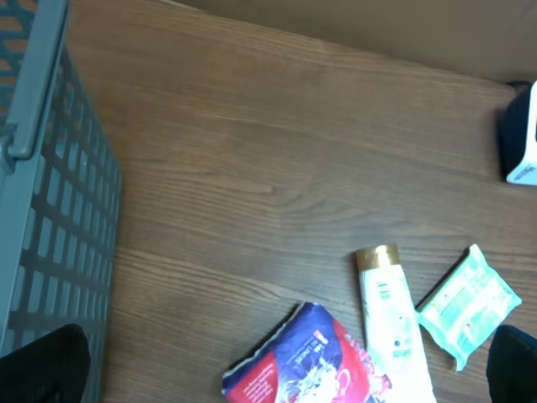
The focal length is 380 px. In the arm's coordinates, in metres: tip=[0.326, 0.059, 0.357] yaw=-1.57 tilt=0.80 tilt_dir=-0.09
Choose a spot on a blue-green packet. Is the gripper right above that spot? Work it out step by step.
Blue-green packet: at (466, 306)
Where the gripper would land: (252, 346)
Offset right in the picture ~ 0.250 m
Offset up in the picture ~ 0.044 m
Picture right, in the arm's axes = (cos(yaw), sin(yaw)) = (cos(-1.57), sin(-1.57)) = (0.001, -1.000)
Picture up, in the arm's axes = (-sin(yaw), cos(yaw)) = (1.000, 0.001)
Move = offset right * picture right + offset up * picture up = 0.250 * (0.001, -1.000) + 0.044 * (1.000, 0.001) = (0.044, -0.250) m
Target = tip + move = (0.326, 0.059) + (0.044, -0.250) = (0.370, -0.191) m
Distance to move = sqrt(0.044**2 + (-0.250)**2) = 0.254 m
Lined up (within 0.02 m)? 0.254 >= 0.02, so no
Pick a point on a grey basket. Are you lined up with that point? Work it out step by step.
Grey basket: at (12, 171)
Where the gripper would land: (252, 346)
Offset right in the picture ~ -0.139 m
Offset up in the picture ~ 0.088 m
Picture right, in the arm's axes = (cos(yaw), sin(yaw)) = (cos(-1.57), sin(-1.57)) = (0.001, -1.000)
Picture up, in the arm's axes = (-sin(yaw), cos(yaw)) = (1.000, 0.001)
Move = offset right * picture right + offset up * picture up = -0.139 * (0.001, -1.000) + 0.088 * (1.000, 0.001) = (0.088, 0.139) m
Target = tip + move = (0.326, 0.059) + (0.088, 0.139) = (0.414, 0.198) m
Distance to move = sqrt(0.088**2 + 0.139**2) = 0.165 m
Lined up (within 0.02 m)? 0.165 >= 0.02, so no
